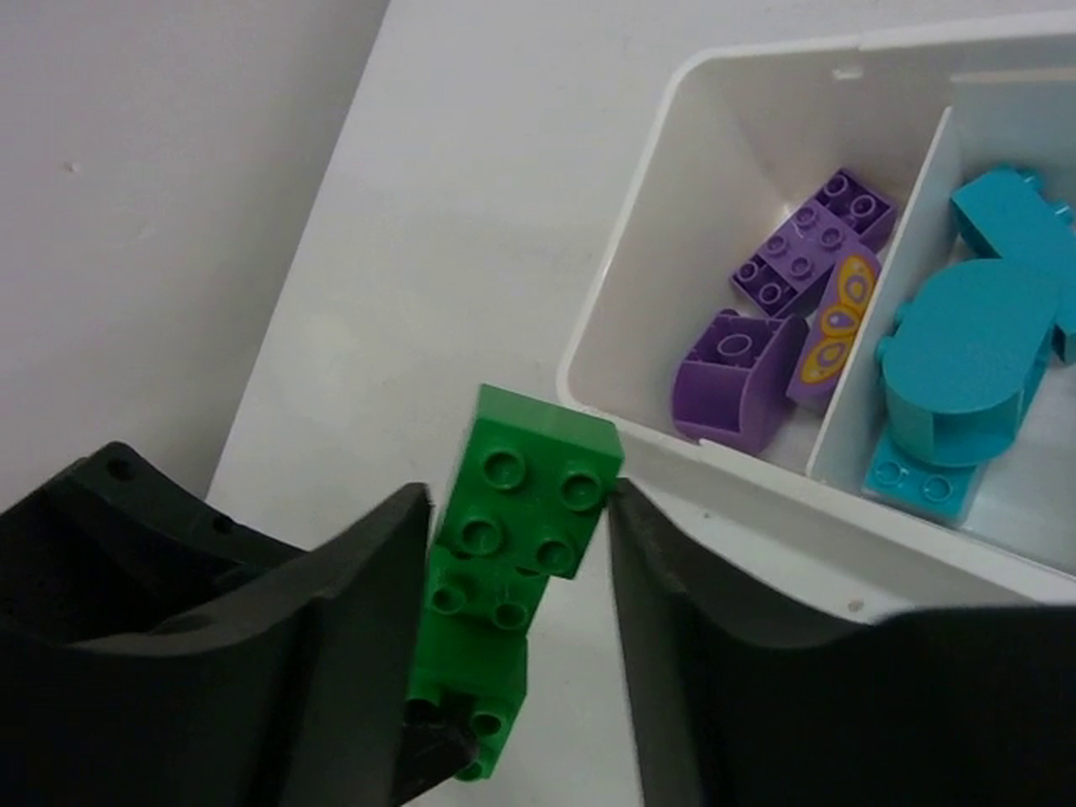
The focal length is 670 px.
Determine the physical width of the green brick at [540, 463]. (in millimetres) 31 millimetres
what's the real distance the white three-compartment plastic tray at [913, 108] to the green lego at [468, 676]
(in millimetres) 222 millimetres
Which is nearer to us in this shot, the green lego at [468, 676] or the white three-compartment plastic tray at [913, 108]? the green lego
